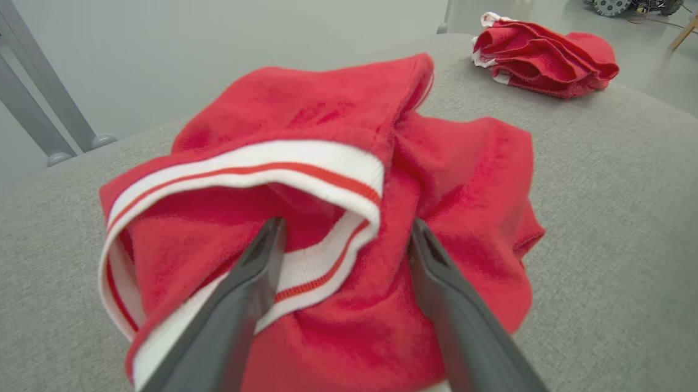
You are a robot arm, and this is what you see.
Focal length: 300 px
Measured side to side, is the garment seen at (545, 62) larger than 0.09 metres? Write 1 for yes and 0 for no.
Answer:
0
The garment seen at (545, 62) length? In meters, please.
Answer:
0.146 metres
At what distance from the camera does the garment seen at (545, 62) appear? In meters, please.
Answer:
0.306 metres
